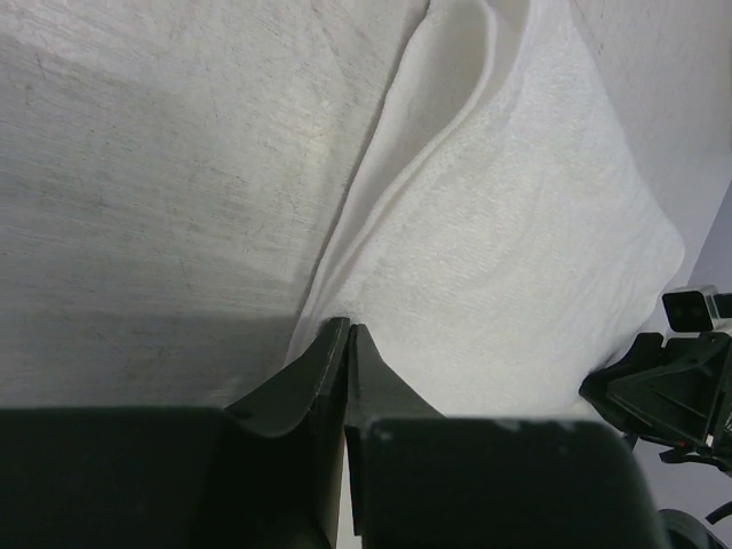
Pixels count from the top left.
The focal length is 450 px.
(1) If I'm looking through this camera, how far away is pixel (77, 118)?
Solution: ~0.088 m
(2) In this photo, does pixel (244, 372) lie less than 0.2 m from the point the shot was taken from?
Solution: Yes
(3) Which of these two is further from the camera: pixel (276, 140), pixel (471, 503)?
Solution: Pixel (276, 140)
